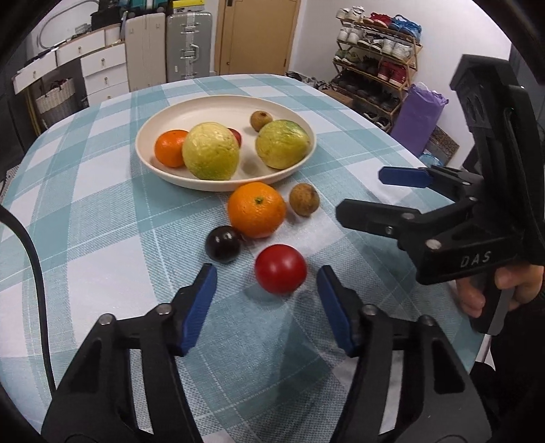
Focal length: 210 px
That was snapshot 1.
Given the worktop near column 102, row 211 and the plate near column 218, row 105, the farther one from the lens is the plate.
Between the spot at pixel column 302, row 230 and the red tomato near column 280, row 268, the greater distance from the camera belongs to the spot at pixel column 302, row 230.
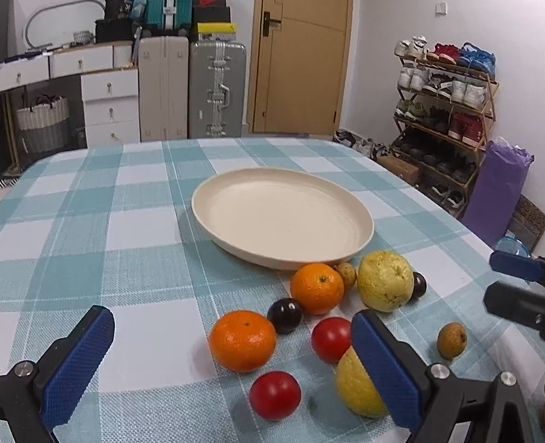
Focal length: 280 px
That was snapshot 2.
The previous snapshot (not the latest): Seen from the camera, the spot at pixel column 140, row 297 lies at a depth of 12.9 cm.
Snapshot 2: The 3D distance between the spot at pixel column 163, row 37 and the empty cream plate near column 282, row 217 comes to 214.1 cm.
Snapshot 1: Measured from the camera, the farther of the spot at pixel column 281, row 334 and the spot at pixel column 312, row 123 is the spot at pixel column 312, row 123.
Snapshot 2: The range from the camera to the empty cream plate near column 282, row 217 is 37.3 cm.
